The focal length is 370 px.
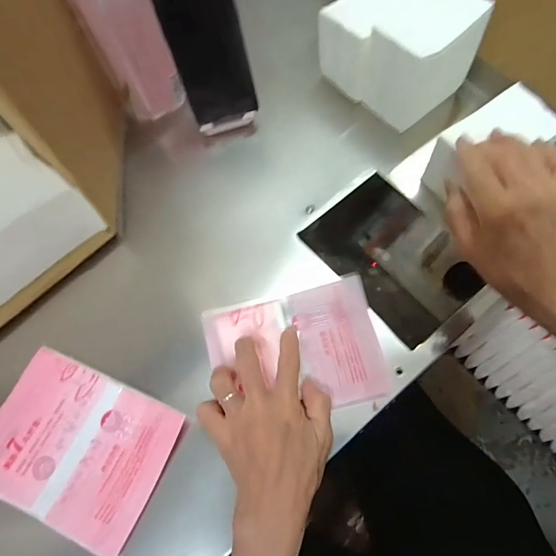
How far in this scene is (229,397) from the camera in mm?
307

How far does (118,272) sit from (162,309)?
8.1cm

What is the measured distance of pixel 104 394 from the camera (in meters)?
0.35

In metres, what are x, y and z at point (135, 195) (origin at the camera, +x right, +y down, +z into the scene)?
(-0.185, -0.104, 0.513)

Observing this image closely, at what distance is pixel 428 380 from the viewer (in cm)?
96.9

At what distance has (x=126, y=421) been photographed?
1.119 feet

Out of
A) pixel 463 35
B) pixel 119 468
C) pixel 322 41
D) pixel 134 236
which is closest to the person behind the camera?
pixel 119 468

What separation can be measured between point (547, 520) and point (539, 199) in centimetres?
97.3

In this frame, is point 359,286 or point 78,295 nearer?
point 359,286

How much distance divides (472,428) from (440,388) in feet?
0.43

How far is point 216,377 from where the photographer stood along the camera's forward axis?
31.5 cm

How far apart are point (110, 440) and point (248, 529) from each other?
0.15 m

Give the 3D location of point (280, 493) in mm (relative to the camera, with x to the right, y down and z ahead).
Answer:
(2, 167, 274)

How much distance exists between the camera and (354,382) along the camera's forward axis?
0.34m

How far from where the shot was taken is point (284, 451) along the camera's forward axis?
0.28 metres

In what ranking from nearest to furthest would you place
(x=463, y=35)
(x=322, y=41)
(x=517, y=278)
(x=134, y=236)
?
(x=517, y=278)
(x=463, y=35)
(x=322, y=41)
(x=134, y=236)

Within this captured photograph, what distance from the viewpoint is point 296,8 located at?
55.7cm

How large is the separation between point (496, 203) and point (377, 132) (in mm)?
251

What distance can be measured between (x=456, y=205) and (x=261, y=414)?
0.23 meters

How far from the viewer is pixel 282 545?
0.27m

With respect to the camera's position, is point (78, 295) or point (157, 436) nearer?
point (157, 436)

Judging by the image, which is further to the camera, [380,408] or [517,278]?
[380,408]

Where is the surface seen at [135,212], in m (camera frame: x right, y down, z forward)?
(-0.186, -0.083, 0.515)
